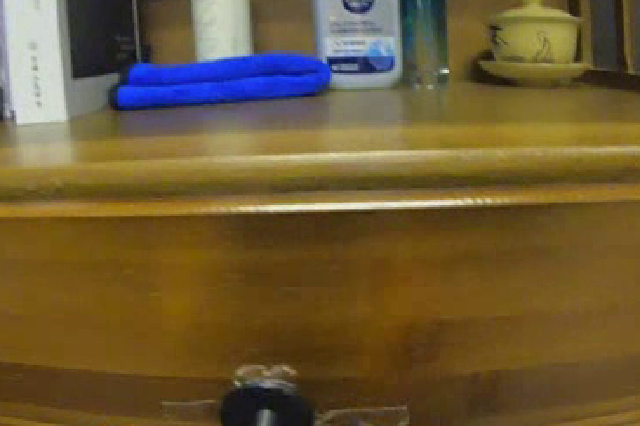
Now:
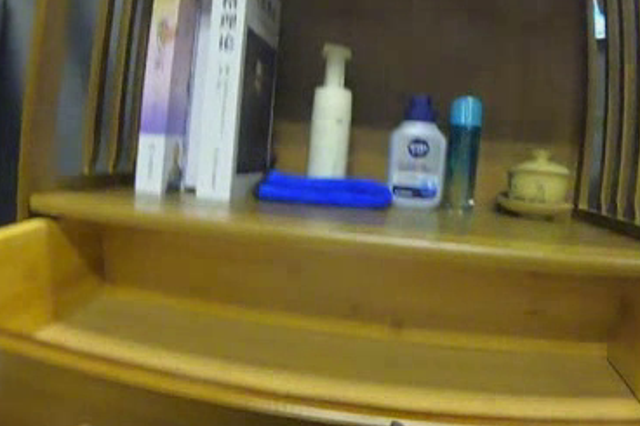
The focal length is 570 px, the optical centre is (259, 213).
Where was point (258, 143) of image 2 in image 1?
[115, 30]
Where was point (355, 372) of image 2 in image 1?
hidden
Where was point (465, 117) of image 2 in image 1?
out of view
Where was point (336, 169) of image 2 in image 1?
[238, 47]
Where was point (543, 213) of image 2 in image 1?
[549, 77]
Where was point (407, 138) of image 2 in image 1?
out of view
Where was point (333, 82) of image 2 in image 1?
out of view
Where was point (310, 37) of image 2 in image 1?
out of view
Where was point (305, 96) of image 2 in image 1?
out of view
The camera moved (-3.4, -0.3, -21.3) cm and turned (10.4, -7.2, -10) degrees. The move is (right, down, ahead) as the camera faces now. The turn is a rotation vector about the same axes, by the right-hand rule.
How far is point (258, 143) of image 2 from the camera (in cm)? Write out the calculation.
Match in image 1: (115, 30)
Lens distortion: too large to triangulate
Depth ≈ 61.5 cm
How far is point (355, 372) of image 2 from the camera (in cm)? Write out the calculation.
Match in image 1: hidden, so can't triangulate
Depth ≈ 40.6 cm
